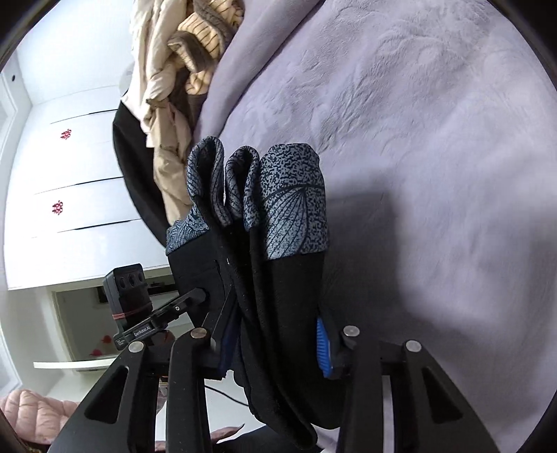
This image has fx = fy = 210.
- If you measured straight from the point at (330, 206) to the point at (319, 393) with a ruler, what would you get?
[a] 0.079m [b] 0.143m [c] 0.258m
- b
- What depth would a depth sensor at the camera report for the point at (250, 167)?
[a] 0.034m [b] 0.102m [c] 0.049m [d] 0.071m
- b
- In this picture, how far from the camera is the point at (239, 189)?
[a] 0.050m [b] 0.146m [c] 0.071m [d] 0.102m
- d
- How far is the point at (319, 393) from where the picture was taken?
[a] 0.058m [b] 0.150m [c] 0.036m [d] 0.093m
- d
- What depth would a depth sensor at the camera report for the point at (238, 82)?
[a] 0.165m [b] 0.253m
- b
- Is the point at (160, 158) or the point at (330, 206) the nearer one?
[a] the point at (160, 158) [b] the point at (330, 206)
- b
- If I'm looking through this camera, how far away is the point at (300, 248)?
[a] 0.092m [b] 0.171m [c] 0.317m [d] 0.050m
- a
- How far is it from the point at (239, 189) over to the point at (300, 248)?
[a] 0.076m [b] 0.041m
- b
